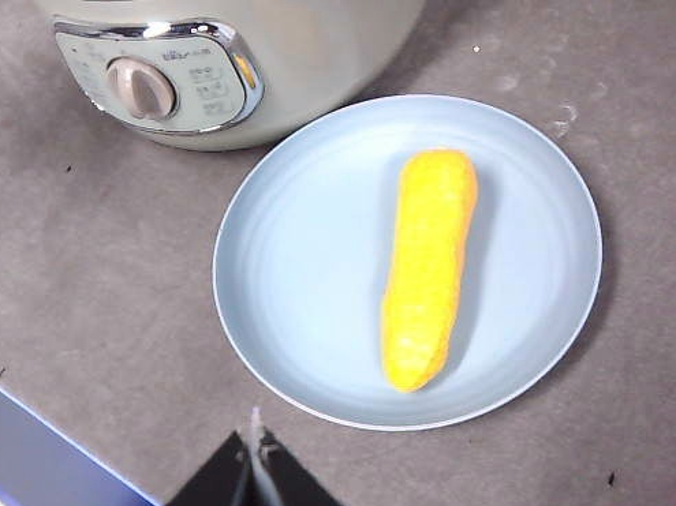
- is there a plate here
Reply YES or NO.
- YES
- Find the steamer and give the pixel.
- column 215, row 68
